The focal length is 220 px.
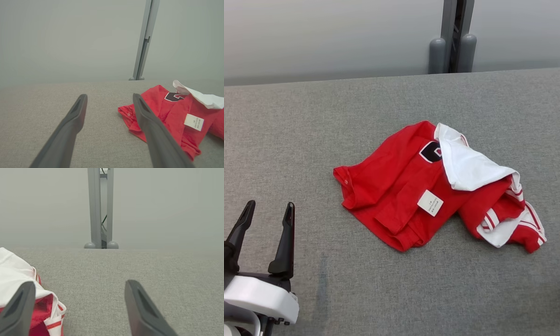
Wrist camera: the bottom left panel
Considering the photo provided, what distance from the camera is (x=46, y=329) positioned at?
195 millimetres

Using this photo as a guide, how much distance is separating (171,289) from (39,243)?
54.3 centimetres

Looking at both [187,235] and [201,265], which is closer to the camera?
[201,265]

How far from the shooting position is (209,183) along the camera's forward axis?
0.67 metres

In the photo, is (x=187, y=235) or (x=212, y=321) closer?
(x=212, y=321)

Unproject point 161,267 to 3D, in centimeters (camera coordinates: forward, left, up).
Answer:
(39.5, -8.2, -2.6)

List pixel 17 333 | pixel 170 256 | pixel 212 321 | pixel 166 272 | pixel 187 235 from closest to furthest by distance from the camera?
pixel 17 333, pixel 212 321, pixel 166 272, pixel 170 256, pixel 187 235

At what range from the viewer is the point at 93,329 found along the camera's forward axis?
26.0cm

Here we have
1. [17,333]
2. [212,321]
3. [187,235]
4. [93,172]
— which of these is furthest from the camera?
[187,235]

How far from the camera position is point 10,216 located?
70.5 cm

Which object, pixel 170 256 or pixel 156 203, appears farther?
pixel 156 203

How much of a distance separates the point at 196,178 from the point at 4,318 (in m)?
0.69

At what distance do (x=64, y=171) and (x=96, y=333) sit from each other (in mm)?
530

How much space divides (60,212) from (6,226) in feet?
0.65

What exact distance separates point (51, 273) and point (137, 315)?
293 mm

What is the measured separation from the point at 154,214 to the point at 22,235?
0.44 metres

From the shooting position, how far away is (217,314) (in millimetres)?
296

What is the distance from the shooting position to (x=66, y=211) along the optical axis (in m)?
0.70

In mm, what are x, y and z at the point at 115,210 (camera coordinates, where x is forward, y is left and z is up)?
(716, -7, 130)

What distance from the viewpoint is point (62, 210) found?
703mm

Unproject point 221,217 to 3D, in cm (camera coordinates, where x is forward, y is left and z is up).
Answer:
(71.7, -32.1, 10.0)

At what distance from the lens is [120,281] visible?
1.146 ft

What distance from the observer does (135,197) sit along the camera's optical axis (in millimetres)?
696
